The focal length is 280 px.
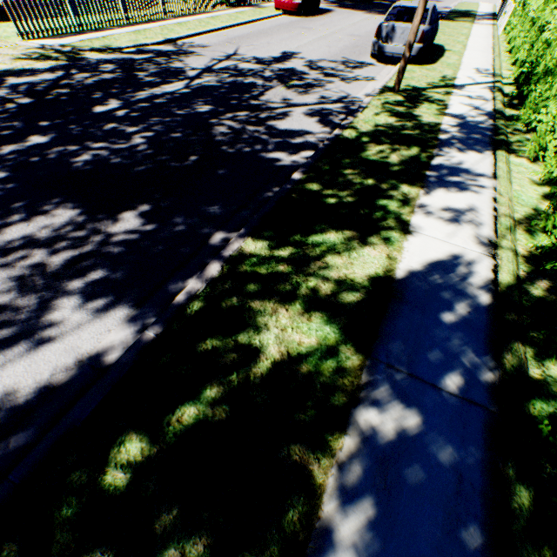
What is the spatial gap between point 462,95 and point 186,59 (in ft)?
29.9

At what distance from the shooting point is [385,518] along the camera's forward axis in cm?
197

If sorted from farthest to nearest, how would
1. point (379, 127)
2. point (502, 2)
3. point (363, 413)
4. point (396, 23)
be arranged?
point (502, 2) > point (396, 23) > point (379, 127) > point (363, 413)

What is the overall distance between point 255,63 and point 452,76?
271 inches

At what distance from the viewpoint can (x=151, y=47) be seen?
10.7 metres

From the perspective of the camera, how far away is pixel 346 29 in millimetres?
15359

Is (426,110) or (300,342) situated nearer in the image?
(300,342)

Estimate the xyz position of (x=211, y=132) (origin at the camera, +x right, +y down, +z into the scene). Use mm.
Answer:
(-1456, -3188, 6090)

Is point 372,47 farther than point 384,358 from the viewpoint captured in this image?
Yes

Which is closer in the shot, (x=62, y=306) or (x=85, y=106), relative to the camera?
(x=62, y=306)

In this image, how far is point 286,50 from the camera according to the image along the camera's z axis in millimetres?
11453

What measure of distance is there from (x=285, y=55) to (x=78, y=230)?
11.1m

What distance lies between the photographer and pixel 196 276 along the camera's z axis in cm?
346

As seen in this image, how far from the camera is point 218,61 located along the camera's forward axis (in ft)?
32.3

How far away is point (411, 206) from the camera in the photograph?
14.6ft

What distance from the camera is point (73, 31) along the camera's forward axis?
11797 millimetres

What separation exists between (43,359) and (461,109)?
1024 cm

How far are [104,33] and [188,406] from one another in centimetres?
1569

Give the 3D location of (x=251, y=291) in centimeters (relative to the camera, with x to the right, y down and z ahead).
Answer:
(-31, 15, 320)

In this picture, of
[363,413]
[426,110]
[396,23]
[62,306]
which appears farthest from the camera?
[396,23]

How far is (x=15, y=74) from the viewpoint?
784cm

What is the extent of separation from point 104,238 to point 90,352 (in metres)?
1.72

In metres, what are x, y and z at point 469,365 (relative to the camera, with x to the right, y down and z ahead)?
(1.88, 0.86, 2.74)
